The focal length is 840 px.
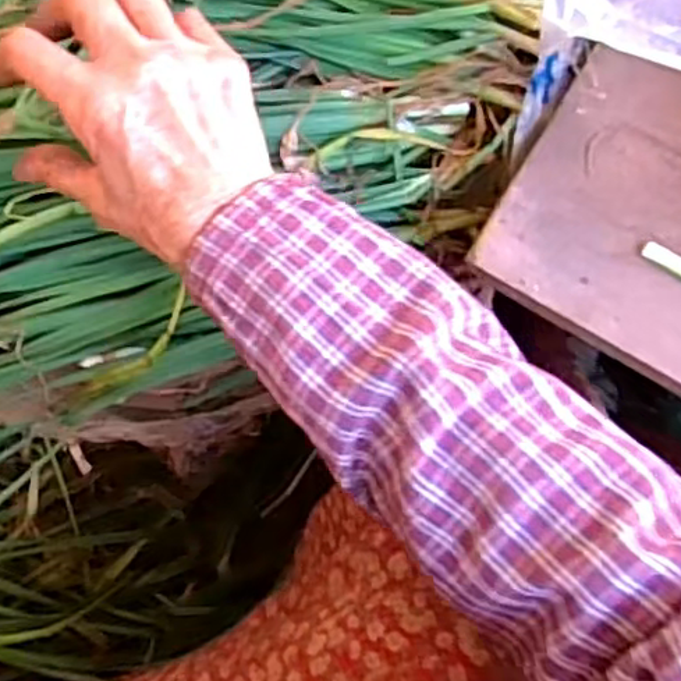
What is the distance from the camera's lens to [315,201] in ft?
1.052

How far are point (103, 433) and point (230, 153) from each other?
27.9cm

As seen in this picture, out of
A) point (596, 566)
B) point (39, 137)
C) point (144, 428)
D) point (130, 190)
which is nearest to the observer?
point (596, 566)

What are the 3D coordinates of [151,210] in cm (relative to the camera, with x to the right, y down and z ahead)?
(-7.4, -5.0, 31.8)

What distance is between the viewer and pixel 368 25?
0.482 metres

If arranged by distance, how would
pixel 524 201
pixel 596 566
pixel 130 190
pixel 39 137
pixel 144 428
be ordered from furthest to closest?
1. pixel 144 428
2. pixel 524 201
3. pixel 39 137
4. pixel 130 190
5. pixel 596 566

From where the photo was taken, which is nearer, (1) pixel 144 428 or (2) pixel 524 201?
(2) pixel 524 201

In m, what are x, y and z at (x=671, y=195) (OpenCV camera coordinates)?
(0.170, -0.077, 0.458)

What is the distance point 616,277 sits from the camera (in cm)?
43.6

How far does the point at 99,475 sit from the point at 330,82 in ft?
1.280

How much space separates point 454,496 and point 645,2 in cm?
31.9

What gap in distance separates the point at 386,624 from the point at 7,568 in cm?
35.4

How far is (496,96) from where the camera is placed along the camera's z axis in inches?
18.97

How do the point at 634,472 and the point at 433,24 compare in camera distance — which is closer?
the point at 634,472

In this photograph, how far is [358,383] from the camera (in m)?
0.298

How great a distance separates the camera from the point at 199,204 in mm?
314

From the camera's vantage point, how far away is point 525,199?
443 mm

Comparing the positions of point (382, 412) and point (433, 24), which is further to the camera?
point (433, 24)

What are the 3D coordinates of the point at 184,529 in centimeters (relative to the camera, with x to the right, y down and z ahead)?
(-12.9, 15.2, 69.1)

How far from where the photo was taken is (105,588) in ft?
2.110

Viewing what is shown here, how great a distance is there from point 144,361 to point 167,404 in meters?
0.106

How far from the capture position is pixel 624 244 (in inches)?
17.42

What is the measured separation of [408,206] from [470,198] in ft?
0.167
